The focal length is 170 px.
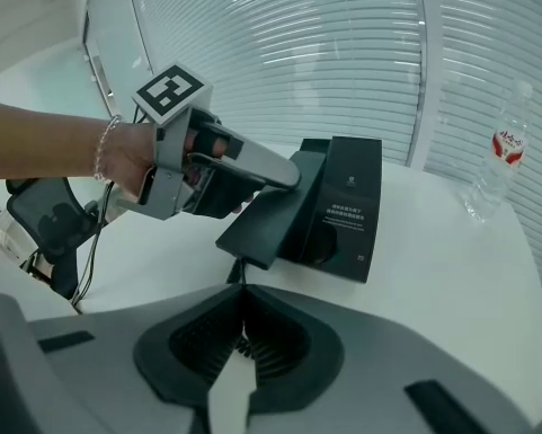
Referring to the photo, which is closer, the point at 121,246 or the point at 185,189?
the point at 185,189

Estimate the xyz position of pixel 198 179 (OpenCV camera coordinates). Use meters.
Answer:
(-0.083, -0.043, 0.182)

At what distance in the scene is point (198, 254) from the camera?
10.87 inches

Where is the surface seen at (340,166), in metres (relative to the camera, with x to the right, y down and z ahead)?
(0.090, -0.063, 0.206)

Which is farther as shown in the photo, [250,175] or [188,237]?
[188,237]

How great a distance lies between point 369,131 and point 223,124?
51.8 cm

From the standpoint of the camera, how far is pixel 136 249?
0.308 m

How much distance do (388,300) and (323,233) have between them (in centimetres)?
12.4

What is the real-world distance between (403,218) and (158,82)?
1.231 feet

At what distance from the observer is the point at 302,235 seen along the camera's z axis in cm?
18.6

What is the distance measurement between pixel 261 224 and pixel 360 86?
40.3 cm

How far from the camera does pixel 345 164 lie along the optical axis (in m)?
0.205

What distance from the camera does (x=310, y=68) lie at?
334 mm

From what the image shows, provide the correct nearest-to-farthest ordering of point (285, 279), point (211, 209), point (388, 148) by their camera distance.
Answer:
point (211, 209), point (285, 279), point (388, 148)

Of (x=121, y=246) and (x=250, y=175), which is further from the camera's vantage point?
(x=121, y=246)

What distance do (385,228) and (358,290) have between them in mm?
110

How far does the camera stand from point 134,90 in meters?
0.108

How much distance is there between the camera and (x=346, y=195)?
18.9cm

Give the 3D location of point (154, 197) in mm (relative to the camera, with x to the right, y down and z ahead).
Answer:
(-110, -17, 140)

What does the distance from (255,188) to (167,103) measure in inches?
5.16

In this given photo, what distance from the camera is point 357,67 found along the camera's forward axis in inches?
11.10

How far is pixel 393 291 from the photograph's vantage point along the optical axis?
7.39 inches

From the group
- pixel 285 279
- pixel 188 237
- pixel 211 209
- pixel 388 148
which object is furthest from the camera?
pixel 388 148
